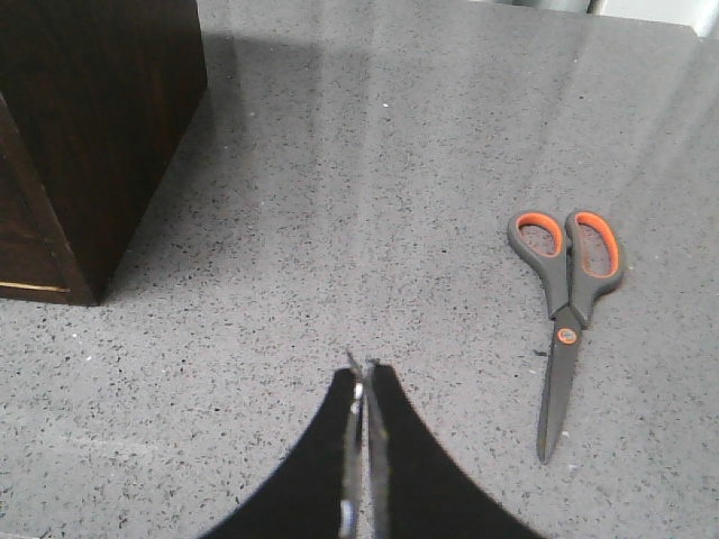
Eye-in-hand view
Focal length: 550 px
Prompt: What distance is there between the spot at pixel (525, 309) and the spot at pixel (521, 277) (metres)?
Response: 0.03

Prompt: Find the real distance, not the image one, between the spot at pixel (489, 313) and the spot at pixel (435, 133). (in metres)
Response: 0.19

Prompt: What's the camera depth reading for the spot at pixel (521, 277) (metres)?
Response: 0.37

